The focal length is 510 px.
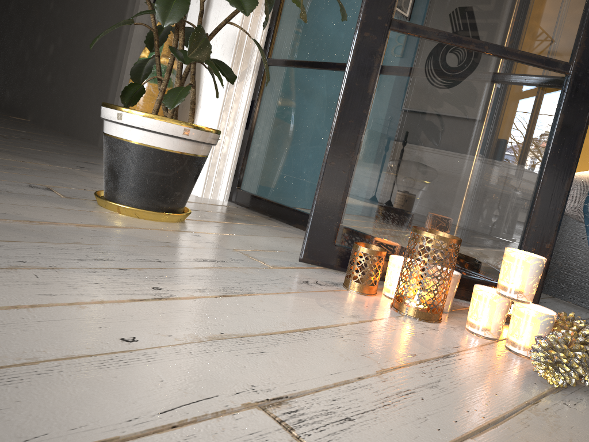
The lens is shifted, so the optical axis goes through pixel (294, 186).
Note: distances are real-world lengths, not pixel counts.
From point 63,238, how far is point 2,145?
1.51 metres

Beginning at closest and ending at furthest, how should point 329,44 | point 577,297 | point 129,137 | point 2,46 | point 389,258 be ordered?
point 389,258 → point 129,137 → point 577,297 → point 329,44 → point 2,46

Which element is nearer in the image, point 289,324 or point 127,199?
point 289,324

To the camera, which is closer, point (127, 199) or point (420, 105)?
point (420, 105)

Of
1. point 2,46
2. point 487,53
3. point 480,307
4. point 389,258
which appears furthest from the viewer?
point 2,46

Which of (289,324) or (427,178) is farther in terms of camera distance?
(427,178)

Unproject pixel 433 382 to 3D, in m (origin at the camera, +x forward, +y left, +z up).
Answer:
(0.77, -0.21, -0.30)

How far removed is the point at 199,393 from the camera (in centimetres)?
56

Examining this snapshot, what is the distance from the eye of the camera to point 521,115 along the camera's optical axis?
1.32 meters

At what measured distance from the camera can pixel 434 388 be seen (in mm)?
747

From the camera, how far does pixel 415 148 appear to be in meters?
1.32

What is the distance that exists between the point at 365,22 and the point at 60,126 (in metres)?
3.35

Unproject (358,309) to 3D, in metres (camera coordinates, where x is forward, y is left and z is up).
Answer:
(1.06, -0.13, -0.26)

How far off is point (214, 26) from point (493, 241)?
60.2 inches

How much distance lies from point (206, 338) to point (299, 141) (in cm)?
137

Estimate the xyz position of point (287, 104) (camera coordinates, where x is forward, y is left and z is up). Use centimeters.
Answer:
(210, 3, 34)

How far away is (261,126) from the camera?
2.20 meters

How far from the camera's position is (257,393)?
1.97 feet

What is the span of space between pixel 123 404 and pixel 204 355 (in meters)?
0.16

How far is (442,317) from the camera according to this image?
3.77ft

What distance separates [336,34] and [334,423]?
5.34 feet

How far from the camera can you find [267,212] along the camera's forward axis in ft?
6.86

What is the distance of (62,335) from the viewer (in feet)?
2.07
